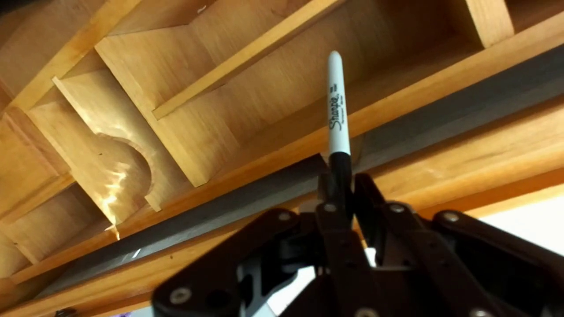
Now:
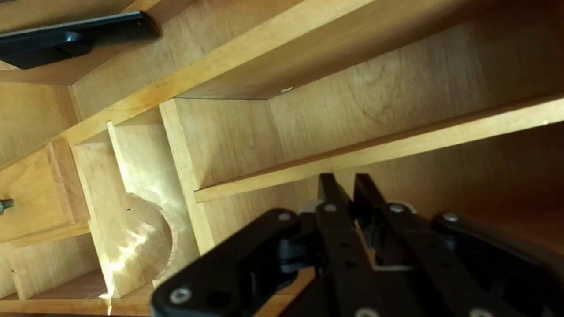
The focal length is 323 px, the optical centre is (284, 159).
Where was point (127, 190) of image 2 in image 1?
[94, 131]
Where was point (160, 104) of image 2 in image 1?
[95, 45]
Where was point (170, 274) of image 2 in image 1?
[157, 188]
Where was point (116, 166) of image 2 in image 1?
[75, 116]
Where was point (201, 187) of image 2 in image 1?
[156, 106]
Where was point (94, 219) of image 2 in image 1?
[74, 168]
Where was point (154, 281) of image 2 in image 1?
[146, 197]
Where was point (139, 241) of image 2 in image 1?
[121, 177]
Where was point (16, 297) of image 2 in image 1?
[30, 264]
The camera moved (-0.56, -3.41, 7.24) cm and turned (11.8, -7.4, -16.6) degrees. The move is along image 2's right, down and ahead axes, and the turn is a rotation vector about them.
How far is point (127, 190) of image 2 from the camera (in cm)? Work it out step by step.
Match in image 1: (94, 131)
Lens distortion: small
Corrected for the turn = (94, 131) rotated by (-11.8, 7.4, 16.6) degrees = (153, 153)
Shift in y = 153 - 190 = -37 px
Pixels from centre = 153 - 159 = -6 px
Depth = (focal length * move down - pixels from centre * move ahead) / shift = (323 * (-3.41) - (-6) * 7.24) / (-37) = (-1101.43 - (-43.44)) / (-37) = -1057.99 / (-37) = 28.6 cm
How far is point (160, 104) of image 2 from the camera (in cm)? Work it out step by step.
Match in image 1: (95, 45)
Lens distortion: small
Corrected for the turn = (95, 45) rotated by (-11.8, 7.4, 16.6) degrees = (182, 82)
Shift in x = 182 - 160 = 22 px
Pixels from centre = 182 - 284 = -102 px
Depth = (focal length * move right - pixels from centre * move ahead) / shift = (323 * (-0.56) - (-102) * 7.24) / 22 = (-180.88 - (-738.48)) / 22 = 557.6 / 22 = 25.3 cm
